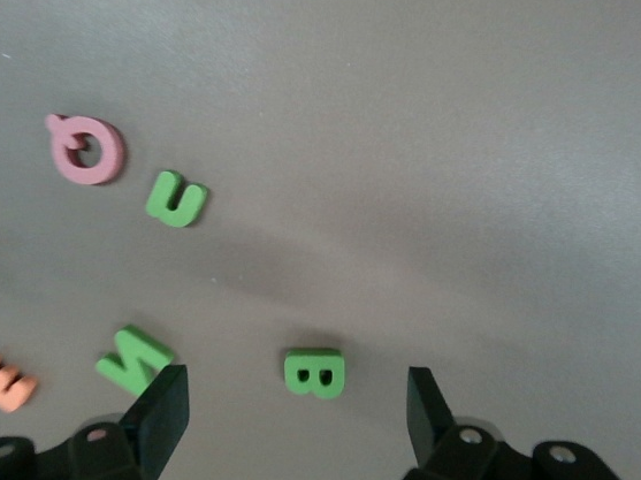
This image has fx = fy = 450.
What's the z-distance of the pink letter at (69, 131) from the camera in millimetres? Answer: 212
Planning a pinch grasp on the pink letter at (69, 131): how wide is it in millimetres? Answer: 34
